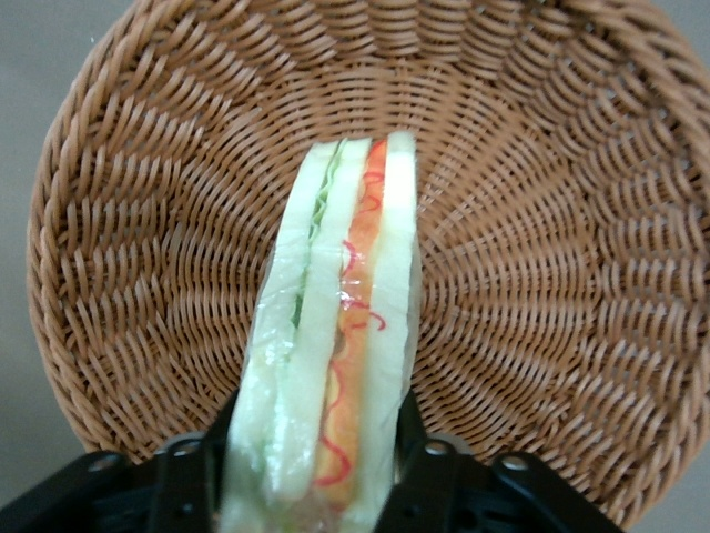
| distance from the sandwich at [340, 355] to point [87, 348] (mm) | 135 |
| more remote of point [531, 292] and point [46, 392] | point [46, 392] |
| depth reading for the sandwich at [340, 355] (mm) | 135 |
